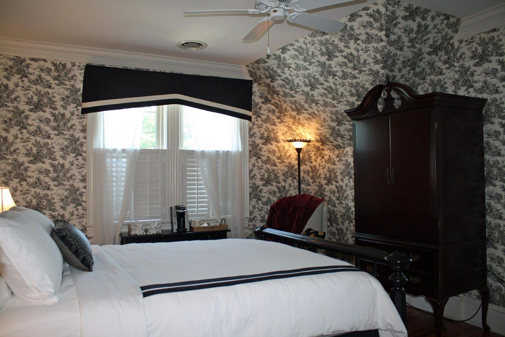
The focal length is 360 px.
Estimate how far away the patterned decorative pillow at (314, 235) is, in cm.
347.3
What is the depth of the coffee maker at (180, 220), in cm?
390.4
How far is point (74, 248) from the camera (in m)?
1.94
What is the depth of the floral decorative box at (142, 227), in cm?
374.6
